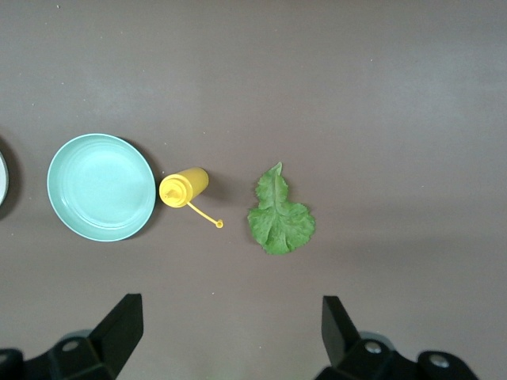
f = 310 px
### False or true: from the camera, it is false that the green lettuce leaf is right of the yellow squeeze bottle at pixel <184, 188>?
false

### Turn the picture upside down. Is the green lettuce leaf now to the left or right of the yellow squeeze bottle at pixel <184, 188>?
left

